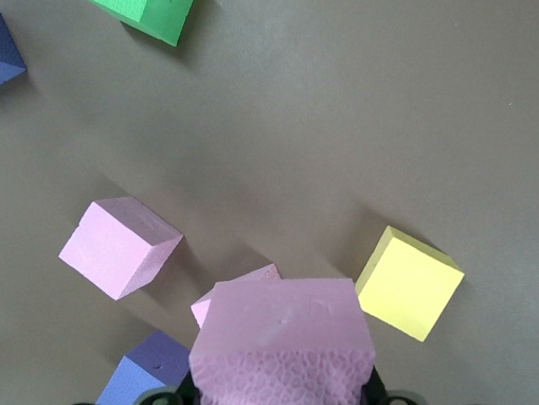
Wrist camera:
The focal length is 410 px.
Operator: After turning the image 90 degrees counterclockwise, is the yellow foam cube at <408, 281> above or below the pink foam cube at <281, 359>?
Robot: above
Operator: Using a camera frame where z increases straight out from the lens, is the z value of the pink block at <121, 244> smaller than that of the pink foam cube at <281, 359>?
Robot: no
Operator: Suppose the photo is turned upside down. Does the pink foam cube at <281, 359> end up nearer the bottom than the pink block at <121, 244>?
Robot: no
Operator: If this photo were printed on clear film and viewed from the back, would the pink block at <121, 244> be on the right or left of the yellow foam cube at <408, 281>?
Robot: right
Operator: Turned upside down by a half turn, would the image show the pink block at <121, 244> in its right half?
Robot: yes
